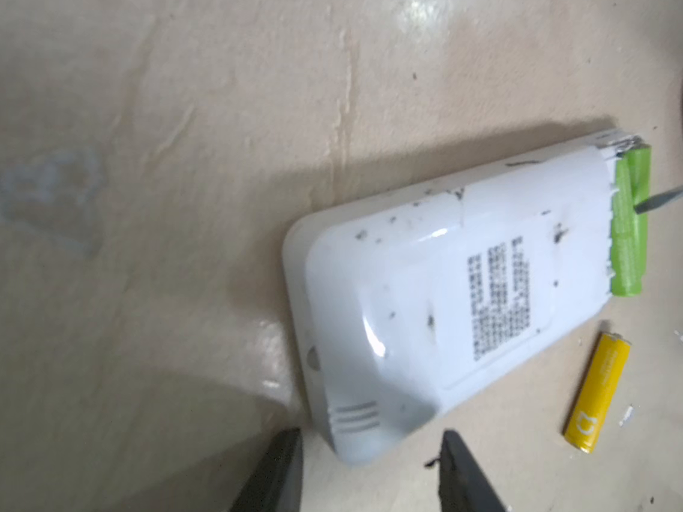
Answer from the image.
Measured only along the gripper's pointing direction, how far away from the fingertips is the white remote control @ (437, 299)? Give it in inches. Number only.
0.5
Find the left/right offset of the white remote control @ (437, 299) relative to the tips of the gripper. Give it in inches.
right: 0.6
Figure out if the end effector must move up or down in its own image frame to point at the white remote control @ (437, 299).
up
